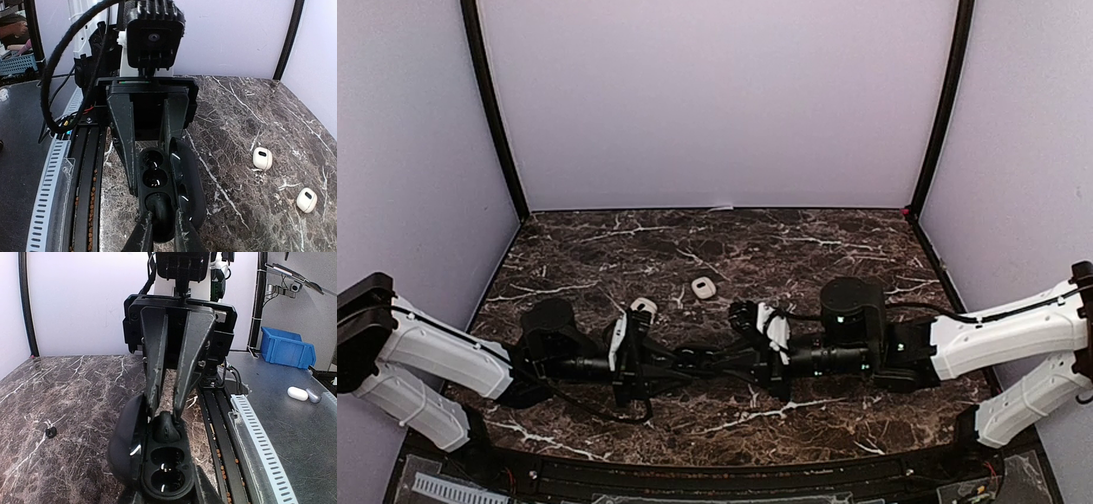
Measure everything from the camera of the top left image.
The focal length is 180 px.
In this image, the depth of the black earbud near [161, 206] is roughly 3.9 inches.
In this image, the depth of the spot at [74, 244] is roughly 8.4 inches.
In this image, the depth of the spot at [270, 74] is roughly 29.9 inches.
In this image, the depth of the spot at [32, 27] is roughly 17.4 inches.
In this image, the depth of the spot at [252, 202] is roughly 11.5 inches.
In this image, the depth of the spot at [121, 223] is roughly 9.9 inches.
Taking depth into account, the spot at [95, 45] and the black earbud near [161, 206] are 10.1 inches apart.
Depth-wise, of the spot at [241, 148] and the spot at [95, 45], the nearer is the spot at [95, 45].
